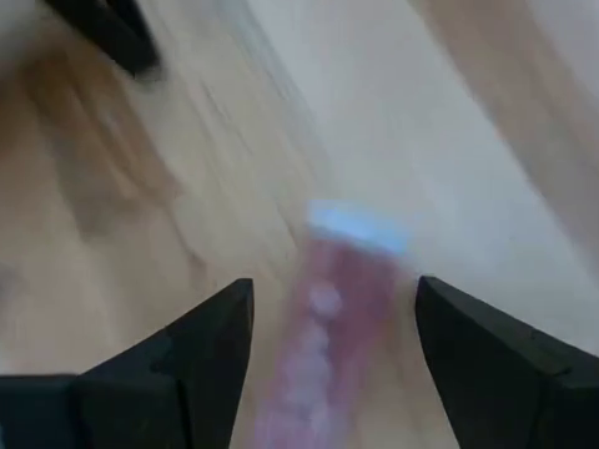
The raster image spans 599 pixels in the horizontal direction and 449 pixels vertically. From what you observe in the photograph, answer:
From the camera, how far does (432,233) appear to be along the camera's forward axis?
114 millimetres

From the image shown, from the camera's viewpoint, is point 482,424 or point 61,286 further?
point 61,286

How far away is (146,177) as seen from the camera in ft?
0.44

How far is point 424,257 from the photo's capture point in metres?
0.11

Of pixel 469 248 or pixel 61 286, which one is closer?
pixel 469 248

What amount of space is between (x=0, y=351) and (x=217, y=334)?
0.11 m

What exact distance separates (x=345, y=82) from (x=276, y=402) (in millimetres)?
98

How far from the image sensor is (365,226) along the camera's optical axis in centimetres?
11.8

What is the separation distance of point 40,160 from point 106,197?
0.03 meters

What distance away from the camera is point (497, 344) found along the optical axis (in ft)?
0.23

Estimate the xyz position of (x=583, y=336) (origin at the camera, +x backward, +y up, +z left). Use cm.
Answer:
(-10.2, -2.9, -7.3)

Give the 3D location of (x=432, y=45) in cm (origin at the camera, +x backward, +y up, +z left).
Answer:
(-12.3, 5.5, -4.1)

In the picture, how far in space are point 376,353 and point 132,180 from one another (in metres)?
0.10

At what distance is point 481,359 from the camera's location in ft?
0.24

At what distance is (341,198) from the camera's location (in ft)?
0.40

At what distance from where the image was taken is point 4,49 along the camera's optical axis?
106mm

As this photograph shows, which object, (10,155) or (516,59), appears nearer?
(516,59)

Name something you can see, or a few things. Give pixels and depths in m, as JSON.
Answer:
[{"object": "pink medicine bottle", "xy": [325, 311], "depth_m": 0.116}]
